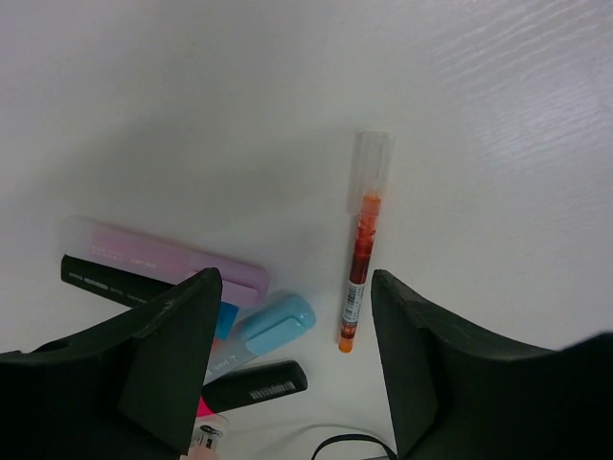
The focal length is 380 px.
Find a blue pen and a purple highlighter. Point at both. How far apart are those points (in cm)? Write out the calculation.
Blue pen: pixel (269, 330), depth ≈ 22.1 cm
Purple highlighter: pixel (111, 246), depth ≈ 20.4 cm
Difference across the image ≈ 9.8 cm
Depth difference = 22.1 - 20.4 = 1.7 cm
Distance = √(difference across the image² + depth difference²) = √(9.8² + 1.7²) = 9.9 cm
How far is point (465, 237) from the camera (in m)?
0.197
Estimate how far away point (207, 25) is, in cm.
15.3
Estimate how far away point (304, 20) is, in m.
0.150
